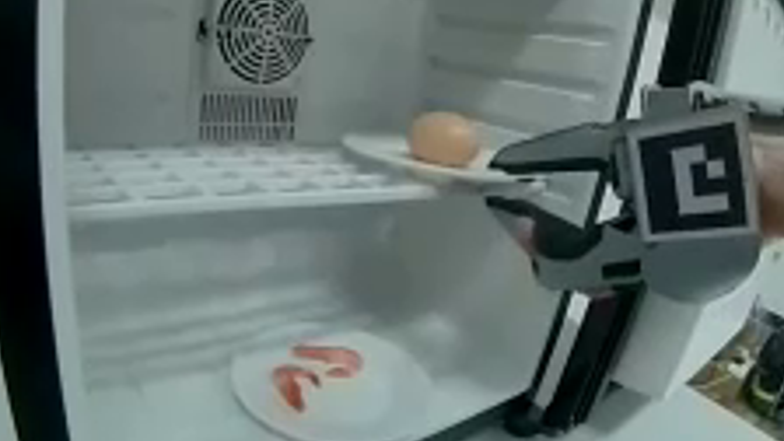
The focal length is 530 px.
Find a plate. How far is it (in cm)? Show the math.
Pixel: (365, 397)
Opposite edges: (232, 390), (428, 390)
Size in the image = 428 - 232 = 196 px
Physical size ≈ 15.5 cm
Distance from the camera = focal length × physical size / size in the image = 530 × 15.5 / 196 = 41.9 cm
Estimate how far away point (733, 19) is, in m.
0.31
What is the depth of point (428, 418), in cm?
39.6
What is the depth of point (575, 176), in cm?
38.9
